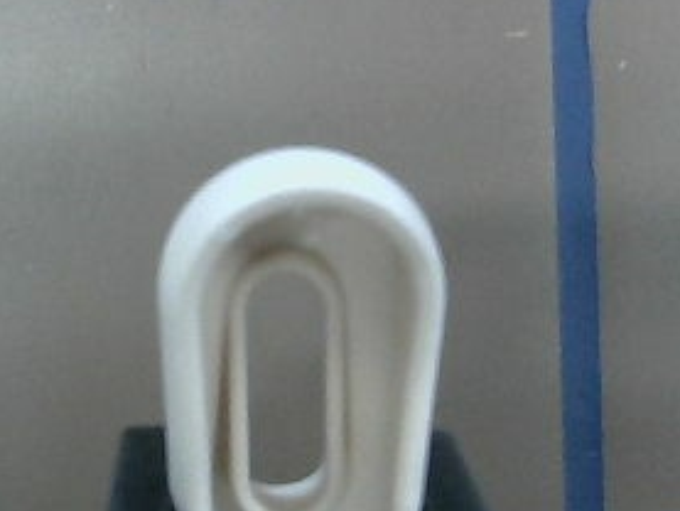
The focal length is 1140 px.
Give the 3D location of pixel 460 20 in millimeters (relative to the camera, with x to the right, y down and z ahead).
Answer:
(29, -57, 282)

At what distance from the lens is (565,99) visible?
0.286 meters

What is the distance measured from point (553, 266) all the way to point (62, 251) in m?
0.121

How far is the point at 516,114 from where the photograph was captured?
0.285 meters

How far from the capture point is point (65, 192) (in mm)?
275

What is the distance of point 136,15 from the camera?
27.4 centimetres

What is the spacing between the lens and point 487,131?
0.284m

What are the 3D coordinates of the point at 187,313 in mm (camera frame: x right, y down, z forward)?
(-17, 7, 127)

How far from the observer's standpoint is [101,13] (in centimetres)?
27.3

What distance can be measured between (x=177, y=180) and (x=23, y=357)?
0.059 meters

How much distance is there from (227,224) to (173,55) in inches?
6.33

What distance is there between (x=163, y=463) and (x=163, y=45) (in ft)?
0.520

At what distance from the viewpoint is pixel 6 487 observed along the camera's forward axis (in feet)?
0.914

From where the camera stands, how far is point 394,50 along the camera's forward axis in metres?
0.281

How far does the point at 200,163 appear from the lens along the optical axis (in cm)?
27.8

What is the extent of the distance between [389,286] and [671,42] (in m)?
0.178

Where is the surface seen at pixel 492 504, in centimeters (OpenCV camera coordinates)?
(3.7, 6.2, 29.1)
